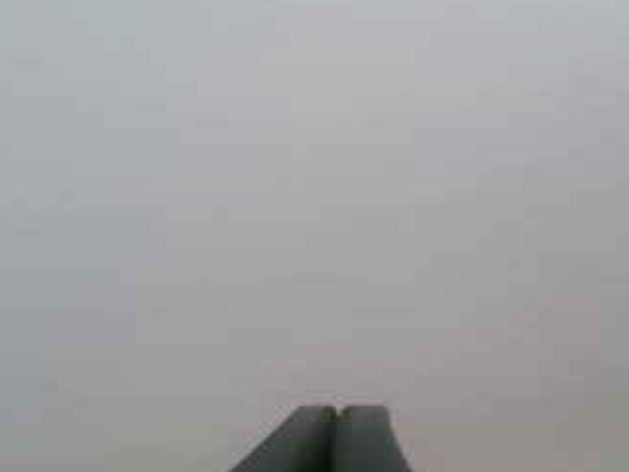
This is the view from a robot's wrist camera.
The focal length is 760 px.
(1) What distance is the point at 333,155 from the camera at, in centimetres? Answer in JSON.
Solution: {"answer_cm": 51.8}
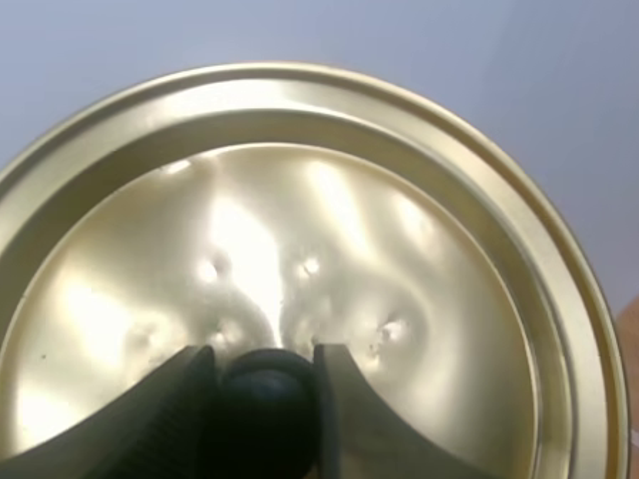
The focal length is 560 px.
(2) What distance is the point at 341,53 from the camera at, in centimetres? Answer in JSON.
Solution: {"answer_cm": 36.6}
